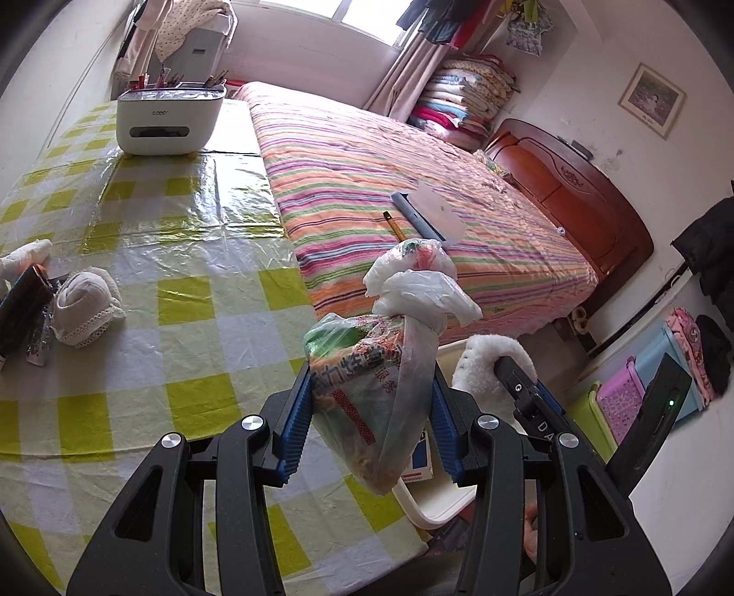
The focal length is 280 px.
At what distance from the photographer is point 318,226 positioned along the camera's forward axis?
40.9 centimetres

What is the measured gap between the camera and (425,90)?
2.23 meters

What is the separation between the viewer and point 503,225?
2.815 feet

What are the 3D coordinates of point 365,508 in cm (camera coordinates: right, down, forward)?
(-0.2, 16.3, 17.9)

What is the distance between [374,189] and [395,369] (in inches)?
20.27

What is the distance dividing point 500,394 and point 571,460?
166 millimetres

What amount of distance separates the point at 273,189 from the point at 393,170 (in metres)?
0.38

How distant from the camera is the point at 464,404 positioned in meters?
0.09

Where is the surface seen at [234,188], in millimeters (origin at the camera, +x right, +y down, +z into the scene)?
(-207, -174, 378)

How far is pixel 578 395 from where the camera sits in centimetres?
110.3

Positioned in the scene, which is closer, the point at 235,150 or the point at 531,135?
the point at 235,150

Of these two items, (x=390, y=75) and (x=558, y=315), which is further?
(x=390, y=75)

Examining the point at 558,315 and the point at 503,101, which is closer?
the point at 558,315

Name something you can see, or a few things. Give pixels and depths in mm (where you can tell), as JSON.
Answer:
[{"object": "dark bottle", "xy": [20, 307]}, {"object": "striped bed", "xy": [413, 183]}, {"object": "rolled white cloth", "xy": [85, 304]}, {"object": "white desk organiser", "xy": [168, 122], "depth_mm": 298}, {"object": "yellow-checked table", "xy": [183, 321], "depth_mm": 217}]

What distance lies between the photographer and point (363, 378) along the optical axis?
0.10 metres

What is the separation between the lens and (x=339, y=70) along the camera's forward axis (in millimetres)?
2011

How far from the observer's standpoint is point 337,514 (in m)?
0.17

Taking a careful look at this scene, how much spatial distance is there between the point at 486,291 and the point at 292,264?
415 mm
